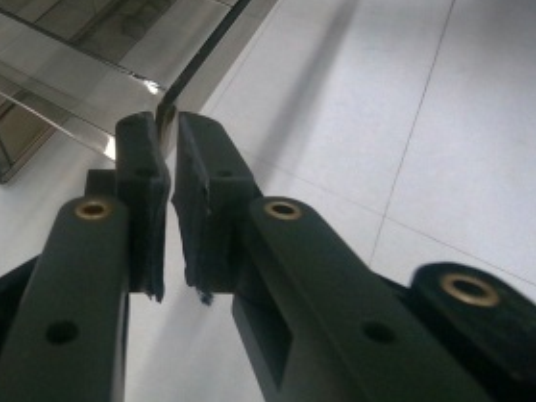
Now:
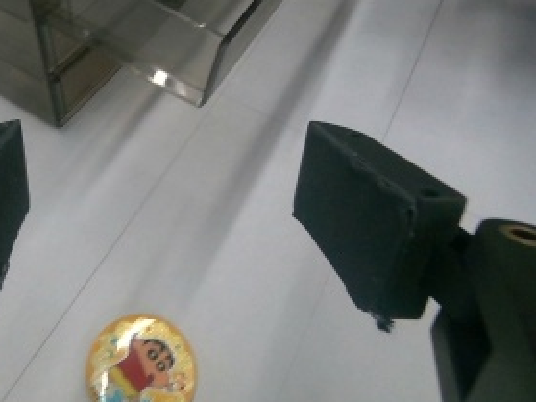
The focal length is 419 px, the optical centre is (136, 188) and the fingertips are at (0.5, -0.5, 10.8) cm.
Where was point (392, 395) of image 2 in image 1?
out of view
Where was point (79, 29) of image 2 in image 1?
[0, 79]
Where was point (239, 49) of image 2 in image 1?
[206, 87]
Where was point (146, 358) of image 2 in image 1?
out of view
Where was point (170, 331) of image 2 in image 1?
out of view
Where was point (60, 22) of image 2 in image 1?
out of view
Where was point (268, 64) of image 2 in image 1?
[253, 91]
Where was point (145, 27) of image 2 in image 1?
[83, 76]
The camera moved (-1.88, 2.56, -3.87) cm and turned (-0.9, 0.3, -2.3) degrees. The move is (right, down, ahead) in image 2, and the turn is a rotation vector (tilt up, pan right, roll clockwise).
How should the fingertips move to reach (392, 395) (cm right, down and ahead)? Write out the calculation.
Same point in image 1: out of view, so can't triangulate
Estimated depth ≈ 16.9 cm
Right of the camera ≈ 10.5 cm
Down from the camera ≈ 8.4 cm
Offset = (right, down, depth) − fingertips = (10.5, 8.4, 16.9) − (0.5, -0.5, 10.8) = (10.0, 8.9, 6.1) cm
Between the fingers? no
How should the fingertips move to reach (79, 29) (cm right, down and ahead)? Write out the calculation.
Same point in image 1: (0, 79)
Lens distortion: small
Without the rotation = (0, 79) rotated by (0.9, -0.3, 2.3) degrees = (2, 66)
Shift in x = 2 − 79 = -77 px
Pixels from centre = 2 − 136 = -134 px
Depth = (focal length × move right − pixels from centre × move ahead) ÷ shift = (419 × (-1.88) − (-134) × (-3.87)) ÷ (-77) = (-787.72 − 518.58) ÷ (-77) = -1306.3 ÷ (-77) = 17.0 cm
Right of the camera = (x − centre x) × depth ÷ focal length = (79 − 136) × 17.0 ÷ 419 = -2.3 cm
Down from the camera = (y − centre y) × depth ÷ focal length = (29 − 188) × 17.0 ÷ 419 = -6.5 cm
Offset = (right, down, depth) − fingertips = (-2.3, -6.5, 17.0) − (0.5, -0.5, 10.8) = (-2.8, -6.0, 6.2) cm
Between the fingers? no
